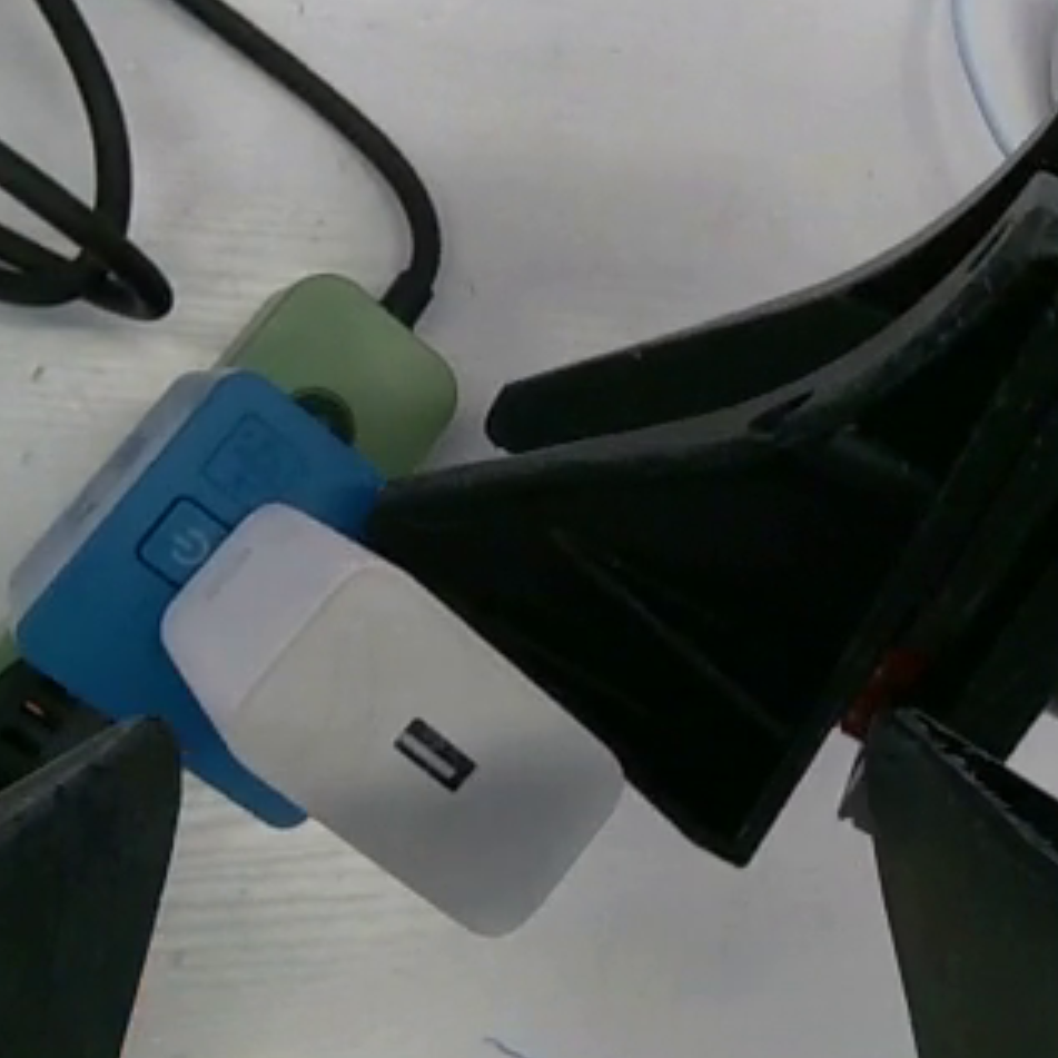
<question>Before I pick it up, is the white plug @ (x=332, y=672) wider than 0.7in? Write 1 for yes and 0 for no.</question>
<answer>1</answer>
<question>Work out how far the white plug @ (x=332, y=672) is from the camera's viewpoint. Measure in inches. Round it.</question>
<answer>6in</answer>
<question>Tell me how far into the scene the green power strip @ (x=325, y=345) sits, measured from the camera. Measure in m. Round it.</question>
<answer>0.28m</answer>
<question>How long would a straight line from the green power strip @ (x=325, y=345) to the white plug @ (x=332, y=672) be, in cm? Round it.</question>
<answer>14cm</answer>
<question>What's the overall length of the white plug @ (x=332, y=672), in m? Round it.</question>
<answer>0.07m</answer>
